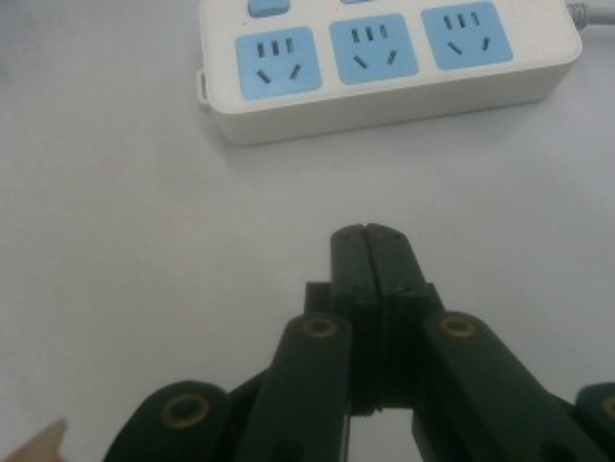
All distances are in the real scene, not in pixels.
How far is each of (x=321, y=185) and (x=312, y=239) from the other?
0.088ft

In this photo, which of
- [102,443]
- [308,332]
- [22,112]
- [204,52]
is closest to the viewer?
[308,332]

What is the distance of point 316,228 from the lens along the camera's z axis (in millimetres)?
191

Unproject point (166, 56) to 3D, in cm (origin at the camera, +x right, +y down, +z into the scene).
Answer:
(-7.4, -9.2, 22.3)

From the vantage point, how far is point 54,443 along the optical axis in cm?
16.8

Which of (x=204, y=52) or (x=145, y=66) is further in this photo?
(x=145, y=66)

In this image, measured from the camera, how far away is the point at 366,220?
0.626 feet

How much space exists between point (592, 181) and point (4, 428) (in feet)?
0.905

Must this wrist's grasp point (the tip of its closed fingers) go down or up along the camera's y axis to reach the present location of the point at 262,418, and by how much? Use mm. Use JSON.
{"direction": "down", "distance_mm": 17}

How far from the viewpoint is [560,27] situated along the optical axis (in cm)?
18.1

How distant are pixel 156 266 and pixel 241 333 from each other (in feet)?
0.160

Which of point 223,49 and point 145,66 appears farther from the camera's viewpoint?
point 145,66

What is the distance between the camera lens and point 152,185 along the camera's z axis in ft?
0.660

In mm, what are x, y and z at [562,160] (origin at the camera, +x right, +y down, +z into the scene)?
(123, -34, 195)

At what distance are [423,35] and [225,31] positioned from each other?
0.088 metres

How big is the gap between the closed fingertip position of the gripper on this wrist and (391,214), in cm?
8.4

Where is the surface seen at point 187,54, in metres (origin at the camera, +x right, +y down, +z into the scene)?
(-0.063, -0.093, 0.223)

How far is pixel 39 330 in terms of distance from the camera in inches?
7.18

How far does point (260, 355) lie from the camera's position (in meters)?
0.175

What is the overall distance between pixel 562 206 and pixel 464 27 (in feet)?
0.306

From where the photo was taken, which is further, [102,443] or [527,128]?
[527,128]

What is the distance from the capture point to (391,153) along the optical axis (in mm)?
200

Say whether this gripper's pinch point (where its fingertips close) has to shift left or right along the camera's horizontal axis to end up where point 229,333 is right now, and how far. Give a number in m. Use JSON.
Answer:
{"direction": "left", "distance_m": 0.047}

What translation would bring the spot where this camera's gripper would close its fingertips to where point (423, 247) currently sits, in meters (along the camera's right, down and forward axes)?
(0.038, 0.001, 0.074)

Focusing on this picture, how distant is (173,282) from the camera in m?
0.186

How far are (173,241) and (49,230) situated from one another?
0.058 m

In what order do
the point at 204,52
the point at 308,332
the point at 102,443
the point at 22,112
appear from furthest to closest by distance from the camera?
1. the point at 22,112
2. the point at 204,52
3. the point at 102,443
4. the point at 308,332
